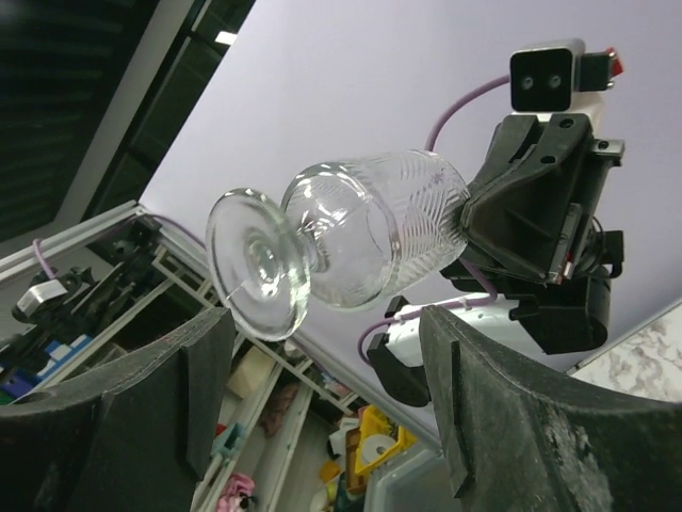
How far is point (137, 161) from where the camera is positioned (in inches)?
136.46

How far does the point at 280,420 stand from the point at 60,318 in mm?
2315

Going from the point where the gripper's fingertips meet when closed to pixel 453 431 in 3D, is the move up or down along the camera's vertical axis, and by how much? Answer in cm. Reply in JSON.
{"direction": "down", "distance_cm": 2.7}

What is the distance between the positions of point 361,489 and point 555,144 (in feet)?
7.146

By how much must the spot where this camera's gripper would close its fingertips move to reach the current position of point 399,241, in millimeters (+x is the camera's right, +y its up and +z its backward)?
(28, 26, -15)

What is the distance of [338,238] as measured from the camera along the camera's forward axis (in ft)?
0.529

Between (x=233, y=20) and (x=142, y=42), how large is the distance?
0.748 metres

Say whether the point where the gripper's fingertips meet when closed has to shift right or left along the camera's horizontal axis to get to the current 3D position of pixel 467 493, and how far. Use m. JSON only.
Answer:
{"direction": "right", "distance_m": 0.036}

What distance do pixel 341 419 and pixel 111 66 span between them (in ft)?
10.102

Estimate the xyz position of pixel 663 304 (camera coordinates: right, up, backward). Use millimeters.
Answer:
(620, -90, -802)

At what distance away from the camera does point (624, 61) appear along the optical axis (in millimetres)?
659

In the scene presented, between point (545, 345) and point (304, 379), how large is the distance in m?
2.551

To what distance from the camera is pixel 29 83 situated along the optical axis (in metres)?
2.721

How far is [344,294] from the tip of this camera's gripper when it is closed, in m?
0.025

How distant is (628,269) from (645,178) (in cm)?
17.4

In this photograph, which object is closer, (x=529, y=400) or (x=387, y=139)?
(x=529, y=400)

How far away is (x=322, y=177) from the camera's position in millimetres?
169

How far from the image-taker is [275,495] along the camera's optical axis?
223.0 centimetres

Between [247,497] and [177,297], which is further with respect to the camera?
[177,297]

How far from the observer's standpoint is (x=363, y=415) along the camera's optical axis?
7.622ft

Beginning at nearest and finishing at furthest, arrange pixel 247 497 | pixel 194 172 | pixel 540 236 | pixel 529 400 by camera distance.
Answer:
pixel 529 400
pixel 540 236
pixel 194 172
pixel 247 497

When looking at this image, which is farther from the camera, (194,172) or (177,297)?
(177,297)

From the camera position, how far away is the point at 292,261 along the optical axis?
135 mm

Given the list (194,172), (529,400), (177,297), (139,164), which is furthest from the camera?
(139,164)

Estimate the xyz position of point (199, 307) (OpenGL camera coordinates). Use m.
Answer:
(-0.936, -0.321, -2.713)

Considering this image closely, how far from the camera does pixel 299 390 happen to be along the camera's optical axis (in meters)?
2.881

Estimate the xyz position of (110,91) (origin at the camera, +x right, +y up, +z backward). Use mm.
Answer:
(-1844, 1317, -3266)
